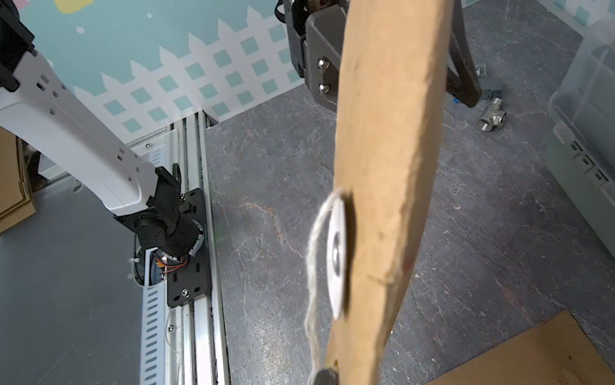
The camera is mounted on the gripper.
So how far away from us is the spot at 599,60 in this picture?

0.320 m

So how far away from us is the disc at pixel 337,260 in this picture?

0.085 m

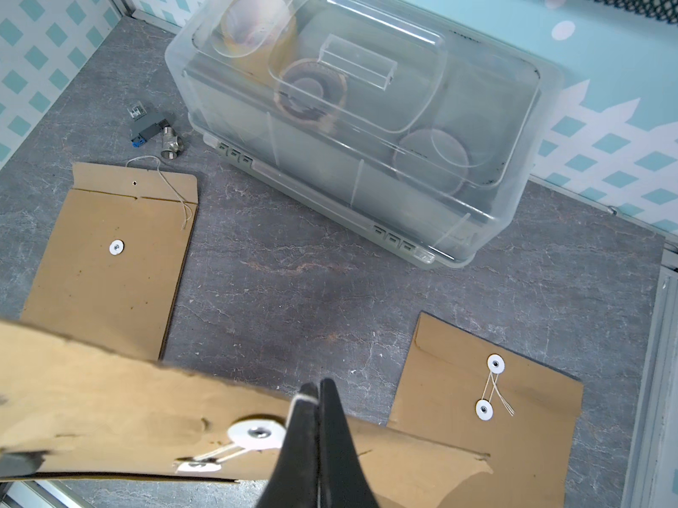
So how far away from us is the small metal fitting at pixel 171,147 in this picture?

0.484 m

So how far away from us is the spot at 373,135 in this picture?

0.289 m

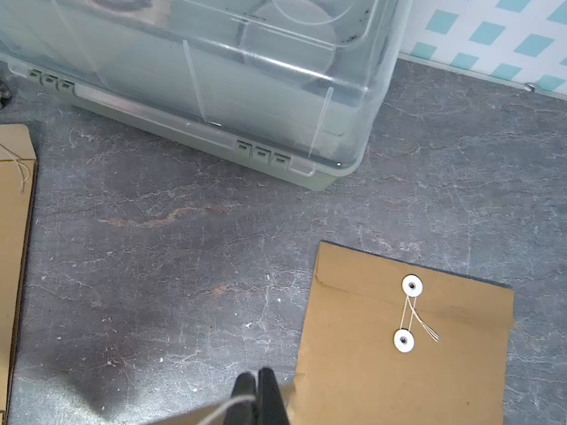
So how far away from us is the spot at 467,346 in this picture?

0.385 m

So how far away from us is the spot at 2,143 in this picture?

0.393 m

